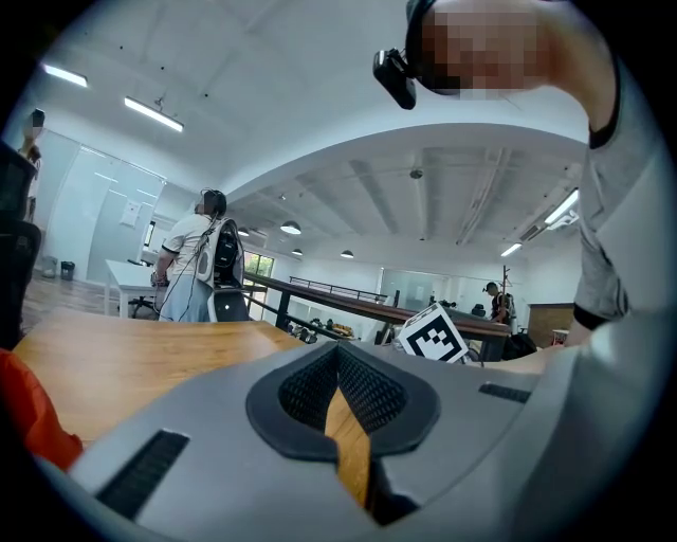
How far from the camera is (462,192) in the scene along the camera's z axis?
108.31 inches

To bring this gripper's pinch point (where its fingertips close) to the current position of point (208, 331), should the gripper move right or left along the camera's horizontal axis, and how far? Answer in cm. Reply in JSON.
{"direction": "left", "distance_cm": 53.7}

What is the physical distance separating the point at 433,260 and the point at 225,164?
6.819m

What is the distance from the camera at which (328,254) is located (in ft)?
22.043

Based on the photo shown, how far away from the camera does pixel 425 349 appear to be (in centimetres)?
15.8

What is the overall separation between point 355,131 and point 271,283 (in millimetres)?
1372

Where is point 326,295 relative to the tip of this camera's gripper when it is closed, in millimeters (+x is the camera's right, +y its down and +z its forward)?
(-74, 124, 811)

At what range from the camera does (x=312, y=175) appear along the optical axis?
11.106ft

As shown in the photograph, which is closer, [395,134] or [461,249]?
[395,134]

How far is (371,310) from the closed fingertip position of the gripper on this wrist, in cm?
69.2

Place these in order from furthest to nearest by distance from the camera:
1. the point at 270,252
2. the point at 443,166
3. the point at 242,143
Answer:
the point at 270,252 > the point at 242,143 > the point at 443,166

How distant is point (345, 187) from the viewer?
144.12 inches

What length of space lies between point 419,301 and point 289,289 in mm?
5418

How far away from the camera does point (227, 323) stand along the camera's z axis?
670mm

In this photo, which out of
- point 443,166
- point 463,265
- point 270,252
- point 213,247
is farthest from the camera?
point 270,252

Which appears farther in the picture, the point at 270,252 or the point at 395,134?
the point at 270,252

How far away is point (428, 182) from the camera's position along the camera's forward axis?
2873mm

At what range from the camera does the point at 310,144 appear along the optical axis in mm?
1271

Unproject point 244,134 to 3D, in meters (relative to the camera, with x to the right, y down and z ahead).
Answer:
(-1.845, -2.611, 2.366)

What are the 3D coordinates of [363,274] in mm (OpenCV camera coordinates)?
(989, 344, 6017)

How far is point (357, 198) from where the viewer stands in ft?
13.162

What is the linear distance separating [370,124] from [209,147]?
3.882 meters

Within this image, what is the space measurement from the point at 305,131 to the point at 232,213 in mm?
5443

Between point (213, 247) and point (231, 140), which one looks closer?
point (213, 247)

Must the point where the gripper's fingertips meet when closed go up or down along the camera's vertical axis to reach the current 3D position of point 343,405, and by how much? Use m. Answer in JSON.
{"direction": "down", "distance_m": 0.308}

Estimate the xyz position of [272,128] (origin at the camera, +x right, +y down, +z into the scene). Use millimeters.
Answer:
(-1024, -2160, 1937)

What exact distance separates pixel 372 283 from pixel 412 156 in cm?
436.4
